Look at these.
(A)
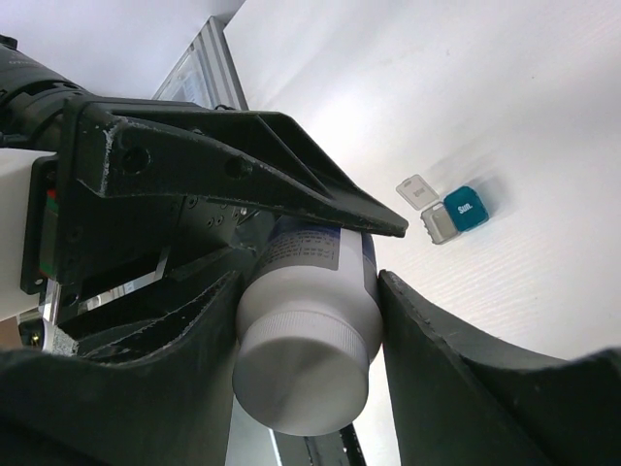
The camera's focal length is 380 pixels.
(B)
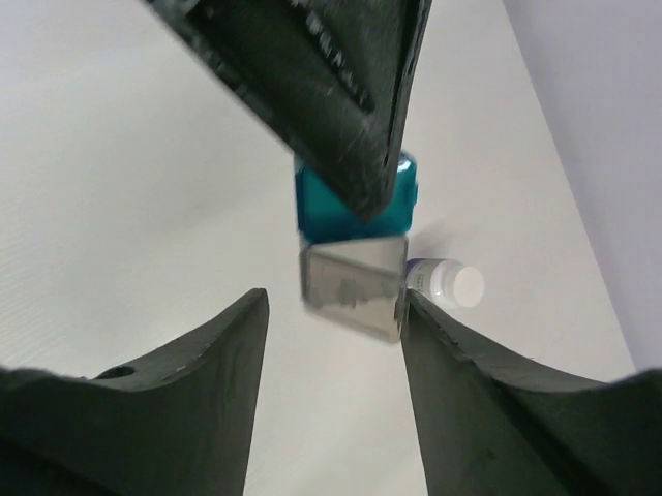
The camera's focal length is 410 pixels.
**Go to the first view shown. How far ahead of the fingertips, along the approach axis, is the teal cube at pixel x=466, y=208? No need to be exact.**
167 mm

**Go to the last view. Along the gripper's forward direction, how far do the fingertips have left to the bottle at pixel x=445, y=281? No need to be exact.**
135 mm

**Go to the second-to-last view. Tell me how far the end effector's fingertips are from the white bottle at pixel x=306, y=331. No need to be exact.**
50 mm

